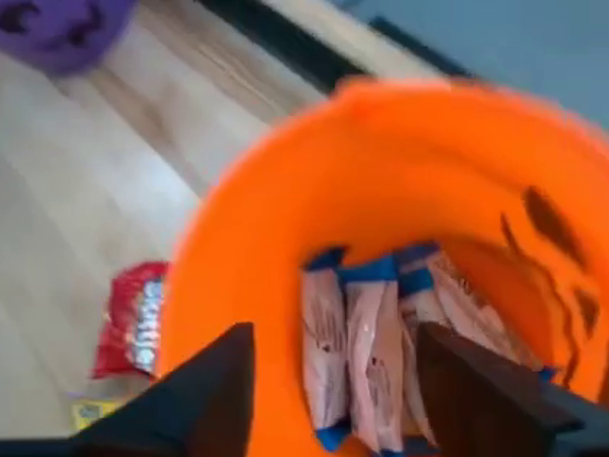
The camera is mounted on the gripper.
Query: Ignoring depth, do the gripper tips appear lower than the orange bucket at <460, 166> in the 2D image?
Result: Yes.
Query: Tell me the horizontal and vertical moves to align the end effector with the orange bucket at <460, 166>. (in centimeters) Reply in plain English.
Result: Aiming the tool tip at the orange bucket at <460, 166> without moving forward requires 4.5 centimetres right and 2.9 centimetres up.
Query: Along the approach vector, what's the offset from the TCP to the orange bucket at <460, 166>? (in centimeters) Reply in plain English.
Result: Counting only the direction the gripper points, the orange bucket at <460, 166> is ahead of the jaw tips by 6.7 centimetres.
